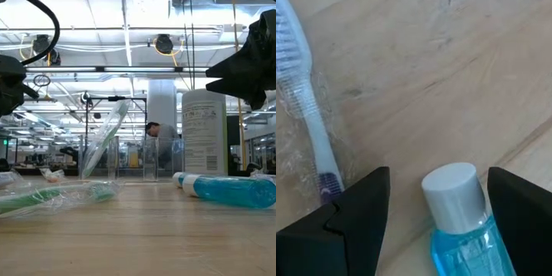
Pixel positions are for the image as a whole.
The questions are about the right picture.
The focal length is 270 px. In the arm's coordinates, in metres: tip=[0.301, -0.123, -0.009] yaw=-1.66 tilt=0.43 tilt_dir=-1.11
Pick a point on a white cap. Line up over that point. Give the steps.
White cap: at (464, 226)
Going straight down, the gripper lands at: (437, 175)
Error right in the image ≈ 0.002 m
Error up in the image ≈ -0.014 m
Image right, in the arm's axes = (cos(yaw), sin(yaw)) = (cos(-1.66), sin(-1.66)) = (-0.089, -0.996)
Image up, in the arm's axes = (-sin(yaw), cos(yaw)) = (0.996, -0.089)
Move = error right × image right + error up × image up = 0.002 × (-0.089, -0.996) + (-0.014) × (0.996, -0.089) = (-0.014, -0.001) m
Goal = tip + move = (0.301, -0.123) + (-0.014, -0.001) = (0.287, -0.124) m
Length of the move = √((-0.014)² + (-0.001)²) = 0.014 m
Already lined up (within 0.02 m)? 0.014 < 0.02, so yes
